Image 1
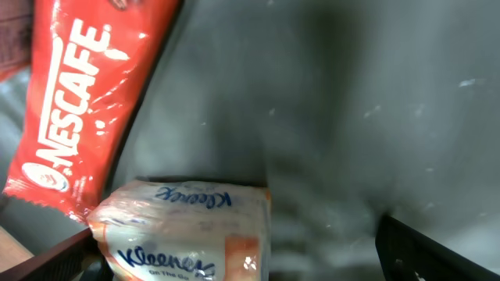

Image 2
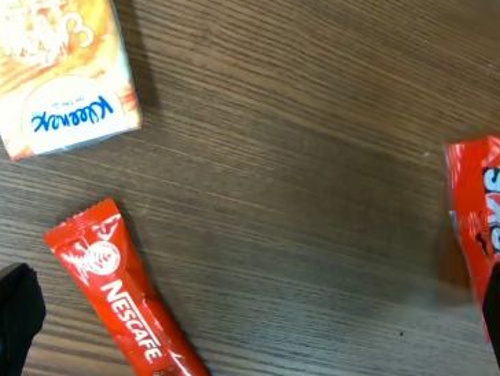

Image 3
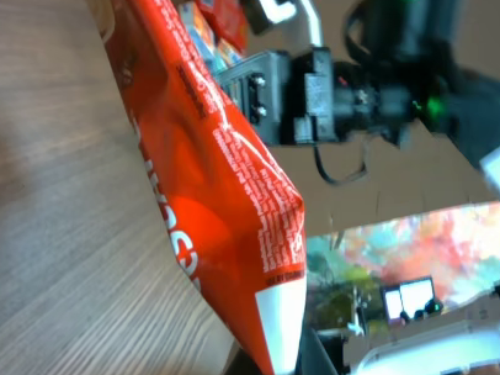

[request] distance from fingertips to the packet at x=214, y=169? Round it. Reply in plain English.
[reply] The packet at x=214, y=169 is 2 in away.
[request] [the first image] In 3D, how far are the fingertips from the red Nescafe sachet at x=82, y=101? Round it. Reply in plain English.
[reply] That's about 3 in.
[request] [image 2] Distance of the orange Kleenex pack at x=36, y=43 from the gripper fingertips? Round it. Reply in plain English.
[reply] Close to 5 in.
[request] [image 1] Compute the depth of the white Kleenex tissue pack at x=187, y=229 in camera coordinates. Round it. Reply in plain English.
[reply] I'd estimate 3 in.
